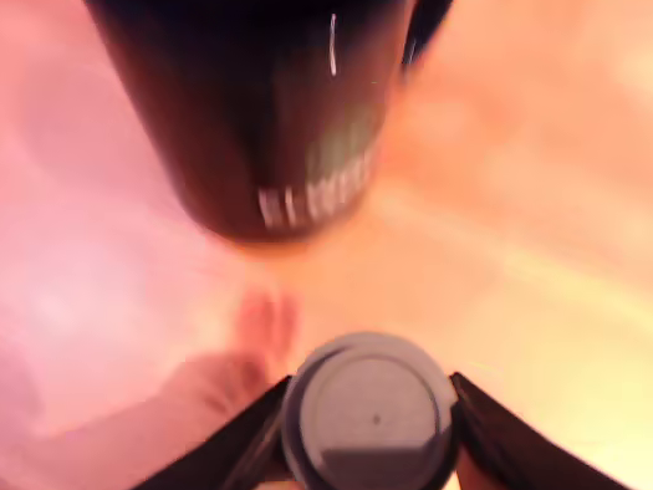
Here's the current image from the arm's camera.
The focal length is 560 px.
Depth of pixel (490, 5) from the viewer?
24.6 centimetres
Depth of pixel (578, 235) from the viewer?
20.8 centimetres
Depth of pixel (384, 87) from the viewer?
15.3 centimetres
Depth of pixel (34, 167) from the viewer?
21.0 centimetres
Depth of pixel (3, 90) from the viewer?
22.1 centimetres
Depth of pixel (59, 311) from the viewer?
19.1 centimetres
